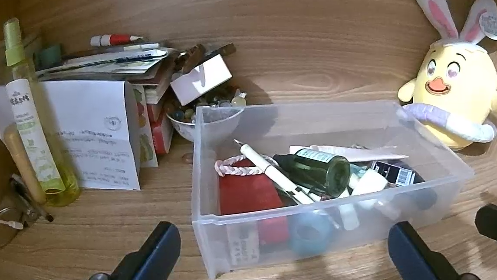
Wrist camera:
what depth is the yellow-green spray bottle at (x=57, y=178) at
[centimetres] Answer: 21.5 cm
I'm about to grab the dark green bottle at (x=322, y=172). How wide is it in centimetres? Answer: 3.8 cm
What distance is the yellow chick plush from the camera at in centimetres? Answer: 32.1 cm
